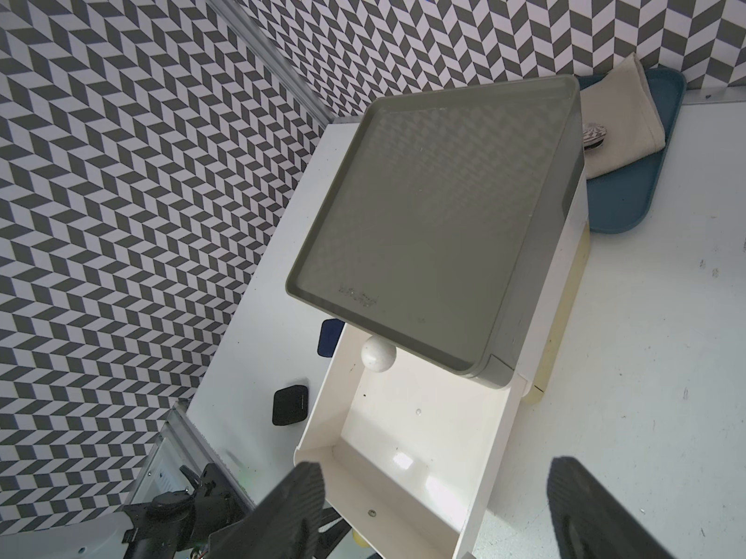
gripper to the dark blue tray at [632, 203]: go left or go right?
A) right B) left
A) right
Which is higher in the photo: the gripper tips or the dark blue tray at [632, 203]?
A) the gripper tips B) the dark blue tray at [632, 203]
B) the dark blue tray at [632, 203]
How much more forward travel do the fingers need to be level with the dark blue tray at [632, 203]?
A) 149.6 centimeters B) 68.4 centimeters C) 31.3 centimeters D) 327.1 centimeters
C) 31.3 centimeters
